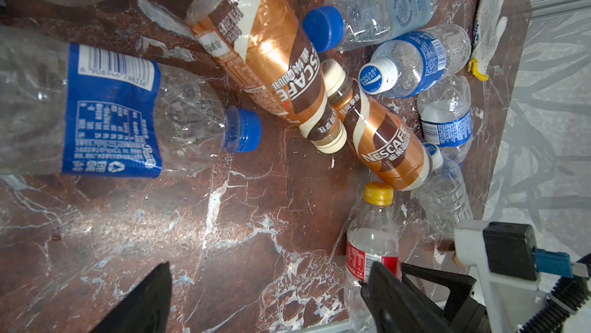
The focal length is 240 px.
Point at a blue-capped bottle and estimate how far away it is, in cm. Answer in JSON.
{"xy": [39, 105], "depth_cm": 10.0}
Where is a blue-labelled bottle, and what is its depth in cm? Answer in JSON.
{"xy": [384, 4], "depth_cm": 20.2}
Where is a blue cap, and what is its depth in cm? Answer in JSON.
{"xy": [324, 24], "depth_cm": 18.8}
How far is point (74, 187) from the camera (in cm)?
14.6
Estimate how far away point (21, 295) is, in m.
0.139
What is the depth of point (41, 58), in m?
0.104
